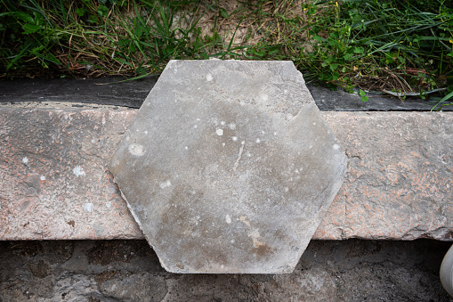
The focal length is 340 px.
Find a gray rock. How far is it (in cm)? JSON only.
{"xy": [228, 167], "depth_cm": 36.4}
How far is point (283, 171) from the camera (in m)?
0.363
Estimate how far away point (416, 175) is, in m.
0.389
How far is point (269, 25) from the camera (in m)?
0.497
